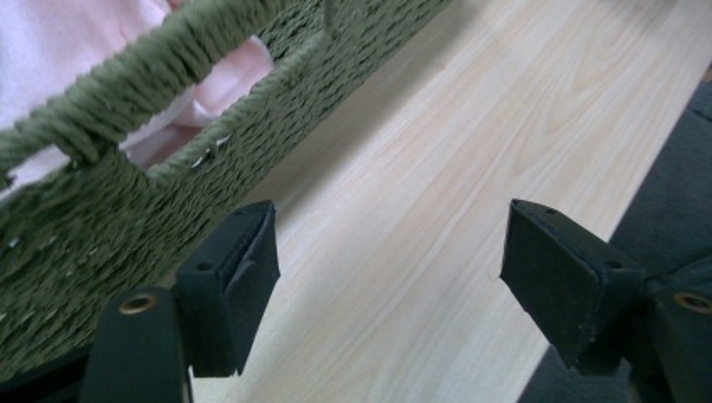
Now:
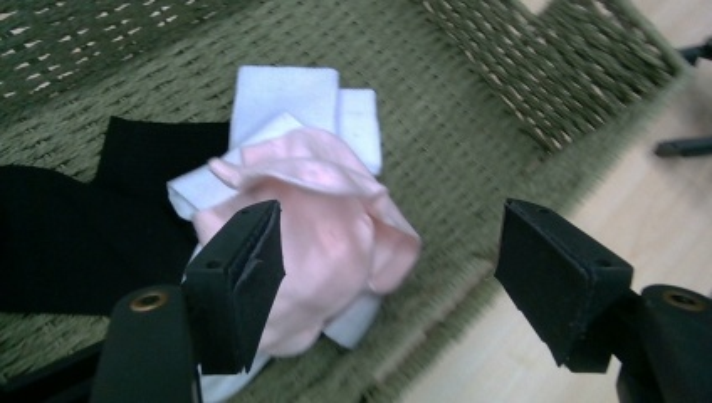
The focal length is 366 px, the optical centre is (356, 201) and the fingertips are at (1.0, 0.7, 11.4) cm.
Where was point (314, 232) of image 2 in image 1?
[99, 35]
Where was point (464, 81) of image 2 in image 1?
out of view
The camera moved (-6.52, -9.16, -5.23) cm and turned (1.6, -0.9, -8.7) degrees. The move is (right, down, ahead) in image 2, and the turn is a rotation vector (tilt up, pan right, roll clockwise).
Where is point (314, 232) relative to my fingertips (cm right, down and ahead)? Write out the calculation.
Match in image 1: (99, 35)
Lens distortion: small
Corrected for the turn = (99, 35) rotated by (-1.6, 0.9, 8.7) degrees = (137, 13)
Shift in y = 13 - 232 = -219 px
Pixels from centre = 13 - 201 = -188 px
Depth = (focal length * move down - pixels from centre * move ahead) / shift = (366 * (-9.16) - (-188) * (-5.23)) / (-219) = (-3352.56 - 983.24) / (-219) = -4335.8 / (-219) = 19.8 cm
Right of the camera = (x - centre x) * depth / focal length = (314 - 356) * 19.8 / 366 = -2.3 cm
Down from the camera = (y - centre y) * depth / focal length = (232 - 201) * 19.8 / 366 = 1.7 cm
Offset = (right, down, depth) - fingertips = (-2.3, 1.7, 19.8) - (1.0, 0.7, 11.4) = (-3.3, 1.0, 8.4) cm
If I closed now, would that point be between the fingertips? no
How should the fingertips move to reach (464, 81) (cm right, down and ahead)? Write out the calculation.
Match in image 1: out of view, so can't triangulate
Estimated depth ≈ 30.3 cm
Right of the camera = (x - centre x) * depth / focal length = (464 - 356) * 30.3 / 366 = 8.9 cm
Down from the camera = (y - centre y) * depth / focal length = (81 - 201) * 30.3 / 366 = -9.9 cm
Offset = (right, down, depth) - fingertips = (8.9, -9.9, 30.3) - (1.0, 0.7, 11.4) = (7.9, -10.6, 18.9) cm
If I closed now, would that point be between the fingertips? no
